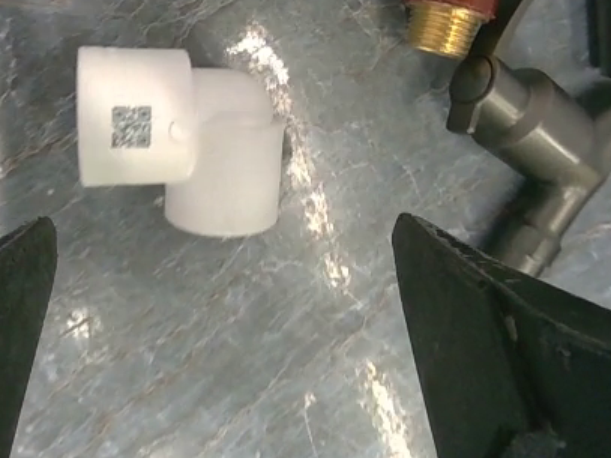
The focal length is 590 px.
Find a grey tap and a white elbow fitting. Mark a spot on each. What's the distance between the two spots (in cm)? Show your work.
Grey tap: pixel (517, 113), depth ≈ 17.7 cm
White elbow fitting: pixel (159, 120), depth ≈ 14.9 cm
Offset in the image plane ≈ 10.5 cm
Depth offset = 17.7 - 14.9 = 2.8 cm
Total distance = sqrt(offset in the image plane^2 + depth offset^2) = sqrt(10.5^2 + 2.8^2) = 10.9 cm
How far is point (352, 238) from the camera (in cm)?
20.5
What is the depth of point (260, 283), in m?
0.20
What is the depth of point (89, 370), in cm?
19.7
